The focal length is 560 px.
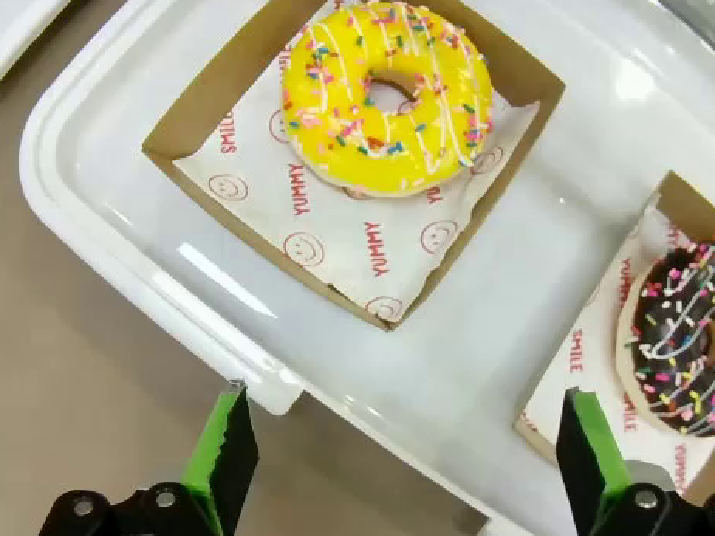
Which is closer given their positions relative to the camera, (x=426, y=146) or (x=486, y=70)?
(x=426, y=146)

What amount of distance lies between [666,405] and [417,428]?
0.11 meters

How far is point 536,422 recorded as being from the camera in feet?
0.80

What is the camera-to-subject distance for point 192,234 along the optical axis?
0.24 metres

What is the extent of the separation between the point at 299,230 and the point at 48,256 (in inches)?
4.98

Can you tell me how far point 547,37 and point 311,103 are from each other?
0.460 feet

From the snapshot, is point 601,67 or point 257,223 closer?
point 257,223

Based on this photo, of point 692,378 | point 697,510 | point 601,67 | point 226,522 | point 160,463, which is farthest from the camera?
point 601,67

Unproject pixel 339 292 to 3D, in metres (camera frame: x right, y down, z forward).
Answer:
(-0.007, 0.010, 0.234)

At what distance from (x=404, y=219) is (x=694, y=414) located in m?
0.16

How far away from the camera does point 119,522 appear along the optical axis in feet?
0.31

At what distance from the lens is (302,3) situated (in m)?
0.24

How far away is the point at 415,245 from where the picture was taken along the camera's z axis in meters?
0.24

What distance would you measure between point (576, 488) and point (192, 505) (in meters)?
0.08

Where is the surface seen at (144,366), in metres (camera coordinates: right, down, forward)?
(-0.098, 0.046, 0.245)

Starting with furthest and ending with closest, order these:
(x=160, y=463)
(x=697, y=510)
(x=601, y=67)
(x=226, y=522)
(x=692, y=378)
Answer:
(x=601, y=67) > (x=160, y=463) > (x=692, y=378) > (x=226, y=522) > (x=697, y=510)

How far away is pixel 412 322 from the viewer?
0.25m

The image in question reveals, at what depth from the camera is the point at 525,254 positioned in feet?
0.83

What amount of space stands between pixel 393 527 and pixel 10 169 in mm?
261

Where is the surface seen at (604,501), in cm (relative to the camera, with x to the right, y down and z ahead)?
(4.7, 4.5, 9.4)

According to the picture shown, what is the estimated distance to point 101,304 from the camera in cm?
24.6

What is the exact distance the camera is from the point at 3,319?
0.24 metres

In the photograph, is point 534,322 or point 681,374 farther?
point 534,322
